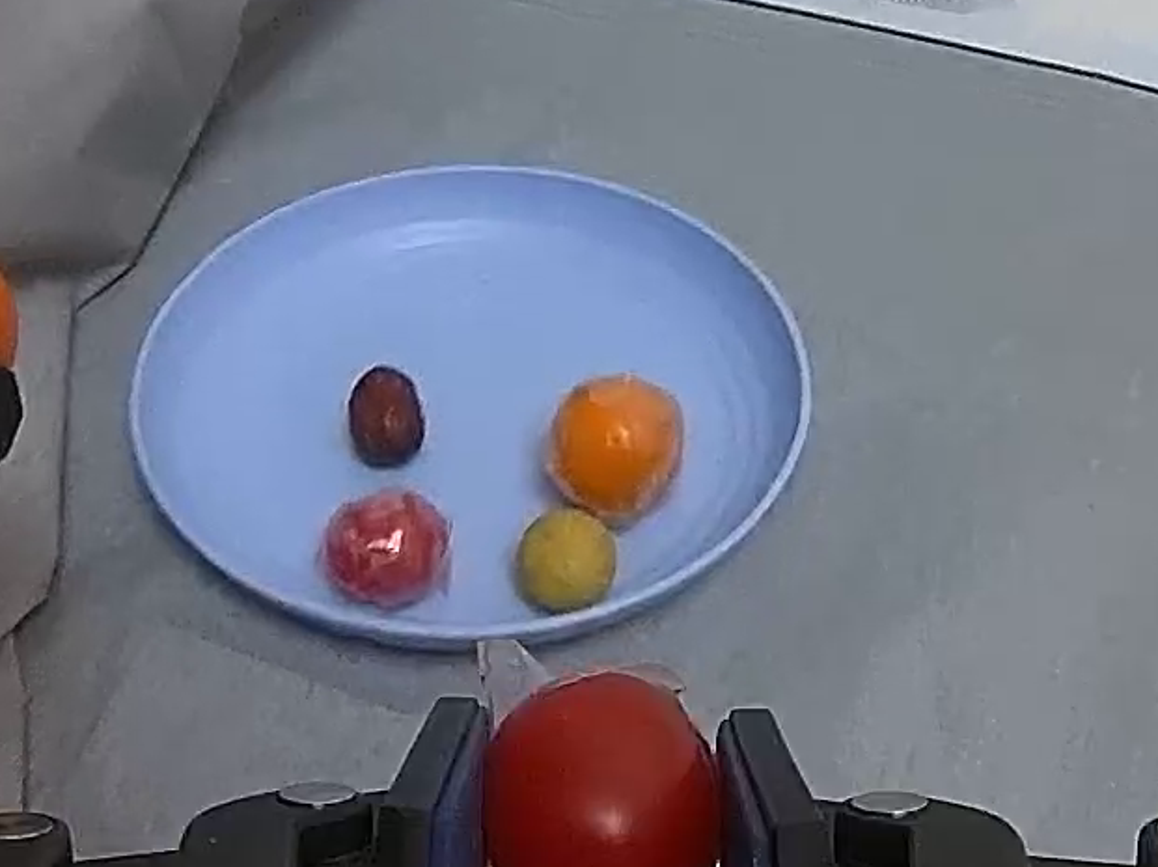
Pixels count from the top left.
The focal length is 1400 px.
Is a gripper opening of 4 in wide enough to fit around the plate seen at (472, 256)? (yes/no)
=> No
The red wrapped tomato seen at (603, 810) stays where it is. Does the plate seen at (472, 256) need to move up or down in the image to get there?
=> Down
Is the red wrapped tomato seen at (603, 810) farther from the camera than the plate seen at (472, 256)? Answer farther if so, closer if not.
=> Closer
